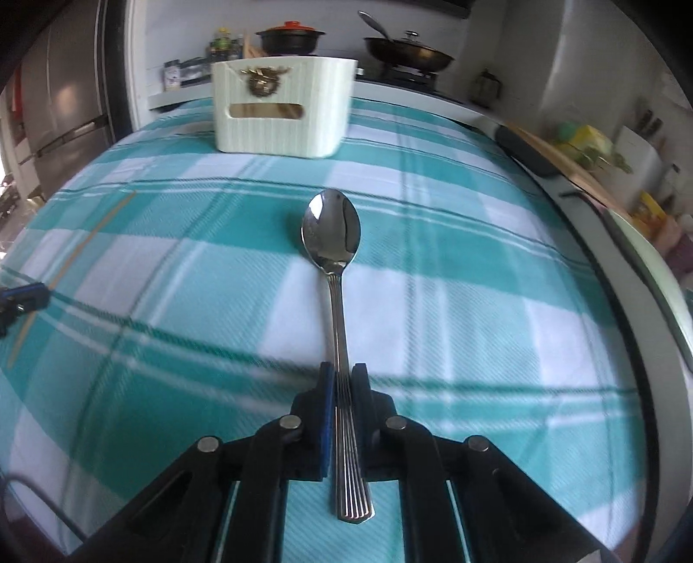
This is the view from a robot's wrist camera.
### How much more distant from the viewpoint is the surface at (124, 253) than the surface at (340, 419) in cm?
roughly 5 centimetres

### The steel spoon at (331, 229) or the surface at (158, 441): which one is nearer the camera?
the surface at (158, 441)

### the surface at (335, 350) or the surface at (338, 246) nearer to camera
the surface at (335, 350)

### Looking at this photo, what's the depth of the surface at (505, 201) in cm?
roughly 28 centimetres

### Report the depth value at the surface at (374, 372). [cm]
roughly 13 centimetres

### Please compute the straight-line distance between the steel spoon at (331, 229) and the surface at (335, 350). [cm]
roughly 8 centimetres

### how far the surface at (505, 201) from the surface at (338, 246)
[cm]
roughly 26 centimetres

